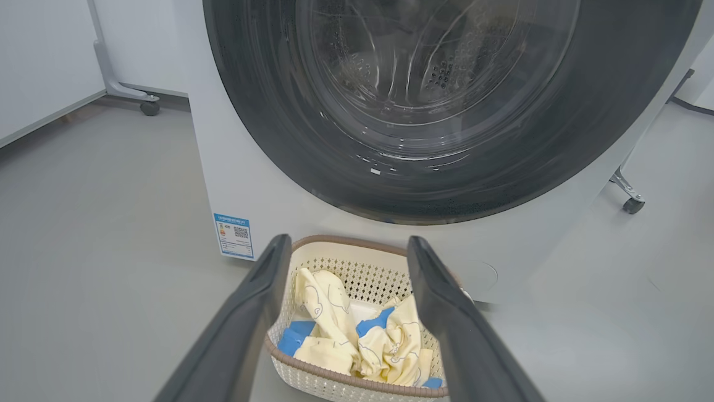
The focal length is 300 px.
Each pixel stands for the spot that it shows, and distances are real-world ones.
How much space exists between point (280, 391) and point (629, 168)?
1551 mm

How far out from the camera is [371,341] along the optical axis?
433 mm

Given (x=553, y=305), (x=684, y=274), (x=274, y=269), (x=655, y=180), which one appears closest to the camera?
(x=274, y=269)

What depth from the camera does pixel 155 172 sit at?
81.5 cm

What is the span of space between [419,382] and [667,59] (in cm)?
47.9

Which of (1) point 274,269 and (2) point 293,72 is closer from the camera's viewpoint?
(1) point 274,269

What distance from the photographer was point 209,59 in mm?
364

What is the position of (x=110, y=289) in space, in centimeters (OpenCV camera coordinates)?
(-45.0, 16.2, 53.2)

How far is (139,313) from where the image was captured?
1.658 feet

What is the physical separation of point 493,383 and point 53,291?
0.74m

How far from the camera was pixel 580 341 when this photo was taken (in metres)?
0.60

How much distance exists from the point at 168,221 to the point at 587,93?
78.2 cm

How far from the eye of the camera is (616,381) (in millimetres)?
542

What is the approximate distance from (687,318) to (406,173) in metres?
0.81

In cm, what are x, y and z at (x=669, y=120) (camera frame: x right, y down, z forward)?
(205.6, -53.1, 196.0)

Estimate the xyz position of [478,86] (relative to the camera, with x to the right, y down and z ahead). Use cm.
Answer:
(15.9, -14.8, 39.9)

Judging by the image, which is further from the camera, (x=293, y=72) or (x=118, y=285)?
(x=118, y=285)

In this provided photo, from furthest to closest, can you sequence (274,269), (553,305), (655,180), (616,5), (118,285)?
1. (655,180)
2. (553,305)
3. (118,285)
4. (616,5)
5. (274,269)

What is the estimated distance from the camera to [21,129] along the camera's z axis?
2.443 ft

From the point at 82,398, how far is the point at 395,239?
0.51 m

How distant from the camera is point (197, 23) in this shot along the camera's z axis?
34.1 cm

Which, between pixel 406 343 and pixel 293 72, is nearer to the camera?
pixel 293 72

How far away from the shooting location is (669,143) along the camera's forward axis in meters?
1.60
